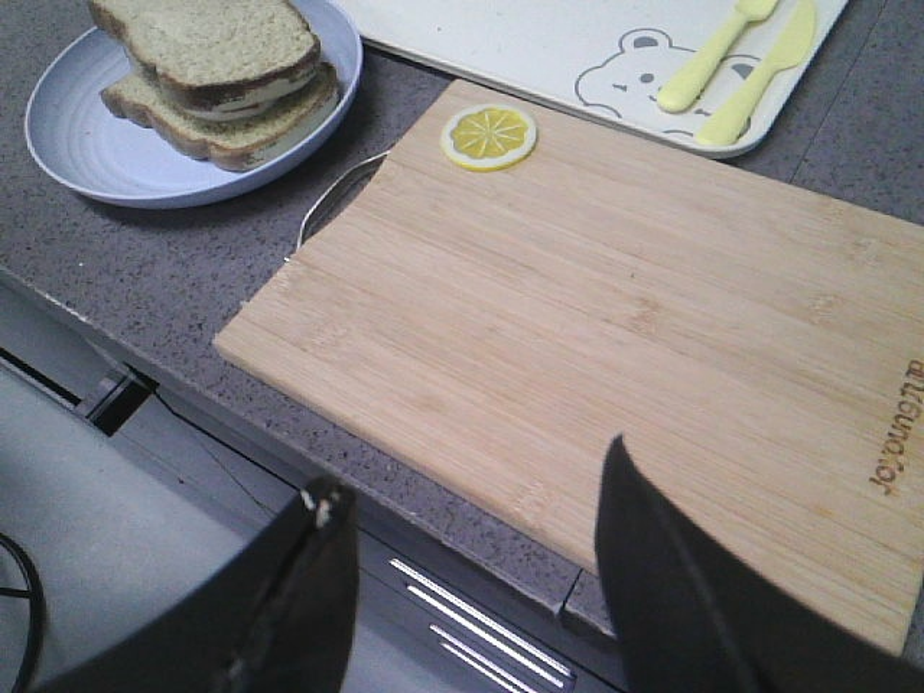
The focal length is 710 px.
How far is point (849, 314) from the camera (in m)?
0.341
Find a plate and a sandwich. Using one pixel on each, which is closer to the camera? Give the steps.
Plate: at (117, 162), depth ≈ 47.1 cm
Sandwich: at (228, 80), depth ≈ 41.7 cm
Depths: 41.7 < 47.1
Answer: sandwich
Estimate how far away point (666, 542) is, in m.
0.087
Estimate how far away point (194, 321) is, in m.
0.396
